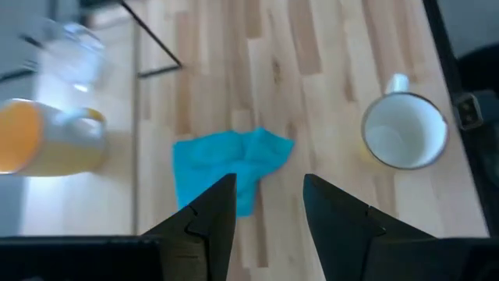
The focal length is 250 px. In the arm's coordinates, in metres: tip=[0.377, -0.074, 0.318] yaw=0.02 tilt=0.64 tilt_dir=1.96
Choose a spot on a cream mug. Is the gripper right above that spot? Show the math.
Cream mug: at (52, 145)
Where the gripper would land: (311, 200)
Gap right in the picture ≈ -0.265 m
Gap up in the picture ≈ 0.057 m
Picture right, in the arm's axes = (cos(yaw), sin(yaw)) = (cos(0.02), sin(0.02)) = (1.000, 0.020)
Picture up, in the arm's axes = (-sin(yaw), cos(yaw)) = (-0.020, 1.000)
Move = gap right × picture right + gap up × picture up = -0.265 × (1.000, 0.020) + 0.057 × (-0.020, 1.000) = (-0.266, 0.052) m
Target = tip + move = (0.377, -0.074) + (-0.266, 0.052) = (0.111, -0.022) m
Length of the move = √((-0.266)² + 0.052²) = 0.271 m
Lined up (within 0.02 m)? 0.271 ≥ 0.02, so no
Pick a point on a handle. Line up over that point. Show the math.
Handle: at (80, 113)
Where the gripper would land: (311, 200)
Gap right in the picture ≈ -0.263 m
Gap up in the picture ≈ 0.104 m
Picture right, in the arm's axes = (cos(yaw), sin(yaw)) = (cos(0.02), sin(0.02)) = (1.000, 0.020)
Picture up, in the arm's axes = (-sin(yaw), cos(yaw)) = (-0.020, 1.000)
Move = gap right × picture right + gap up × picture up = -0.263 × (1.000, 0.020) + 0.104 × (-0.020, 1.000) = (-0.265, 0.099) m
Target = tip + move = (0.377, -0.074) + (-0.265, 0.099) = (0.112, 0.025) m
Length of the move = √((-0.265)² + 0.099²) = 0.283 m
Lined up before moving (within 0.02 m)? 0.283 ≥ 0.02, so no
